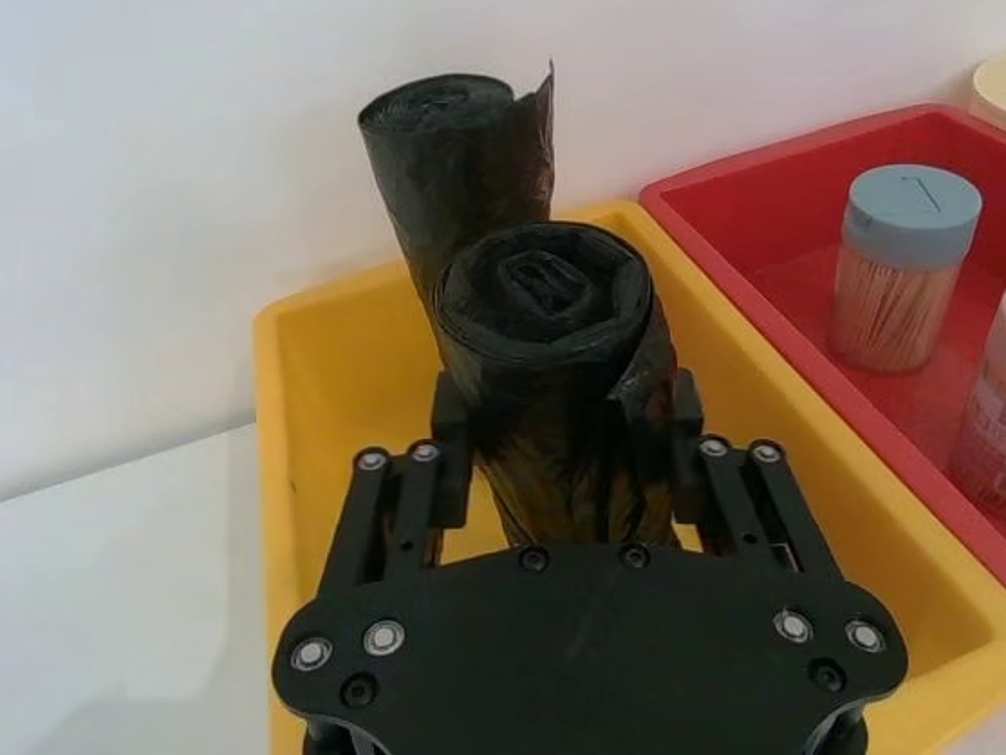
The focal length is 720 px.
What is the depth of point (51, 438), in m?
0.34
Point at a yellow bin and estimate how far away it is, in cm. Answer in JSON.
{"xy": [347, 358], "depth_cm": 33.2}
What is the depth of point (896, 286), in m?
0.29
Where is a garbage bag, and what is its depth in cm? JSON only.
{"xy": [459, 150], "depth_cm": 20.3}
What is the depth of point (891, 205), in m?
0.29
